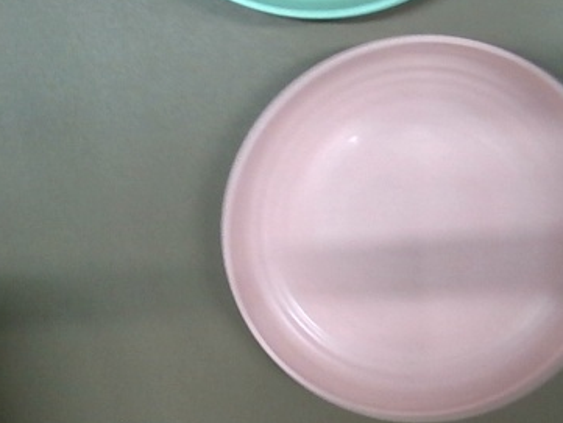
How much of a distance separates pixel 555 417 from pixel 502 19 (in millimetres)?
231

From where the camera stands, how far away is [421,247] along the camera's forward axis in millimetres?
318

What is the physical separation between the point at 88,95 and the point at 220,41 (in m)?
0.07

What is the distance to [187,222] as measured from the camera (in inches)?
13.12

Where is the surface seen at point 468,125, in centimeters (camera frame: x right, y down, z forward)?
(9.5, -4.4, 29.9)

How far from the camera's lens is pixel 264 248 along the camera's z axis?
319mm

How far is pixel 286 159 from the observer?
30.7cm

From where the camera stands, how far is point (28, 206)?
34.0 centimetres

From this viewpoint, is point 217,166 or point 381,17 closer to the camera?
point 381,17

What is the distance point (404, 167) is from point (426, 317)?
0.09 m

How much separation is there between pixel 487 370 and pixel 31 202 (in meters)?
0.26

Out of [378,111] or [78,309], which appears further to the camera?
[78,309]

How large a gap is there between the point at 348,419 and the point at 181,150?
18.1cm

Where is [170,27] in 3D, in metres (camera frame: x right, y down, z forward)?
(-0.053, -0.090, 0.309)

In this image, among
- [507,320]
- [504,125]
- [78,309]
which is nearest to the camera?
[504,125]

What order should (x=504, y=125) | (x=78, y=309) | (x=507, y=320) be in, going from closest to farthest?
(x=504, y=125) → (x=507, y=320) → (x=78, y=309)

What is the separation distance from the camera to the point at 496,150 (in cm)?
30.1

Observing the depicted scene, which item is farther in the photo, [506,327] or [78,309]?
[78,309]

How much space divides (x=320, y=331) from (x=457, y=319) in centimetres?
7.6

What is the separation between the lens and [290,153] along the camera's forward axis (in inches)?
12.05

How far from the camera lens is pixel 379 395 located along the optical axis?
329 mm

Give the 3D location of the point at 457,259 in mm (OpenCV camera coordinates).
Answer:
(95, 26, 317)

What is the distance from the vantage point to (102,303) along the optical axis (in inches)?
13.76
